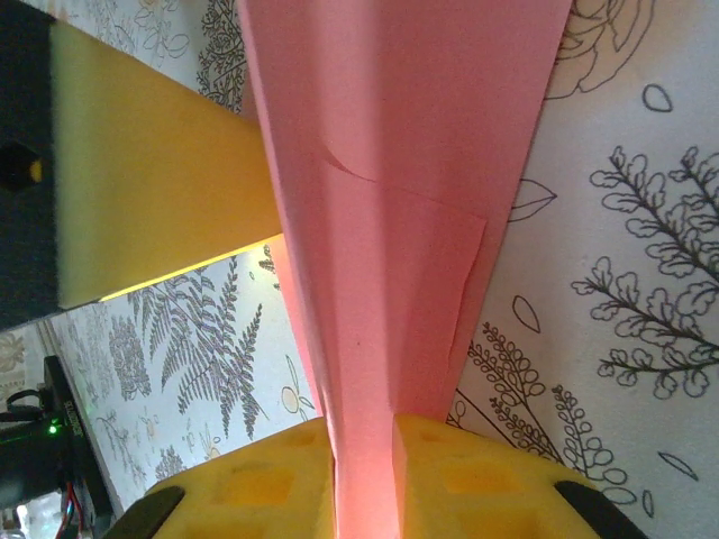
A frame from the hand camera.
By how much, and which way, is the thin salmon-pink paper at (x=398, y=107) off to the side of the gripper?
Right by 0.2 inches.
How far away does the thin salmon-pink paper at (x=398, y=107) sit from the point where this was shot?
3.1 inches.
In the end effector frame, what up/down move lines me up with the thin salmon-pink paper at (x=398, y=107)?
Up by 2.6 inches.
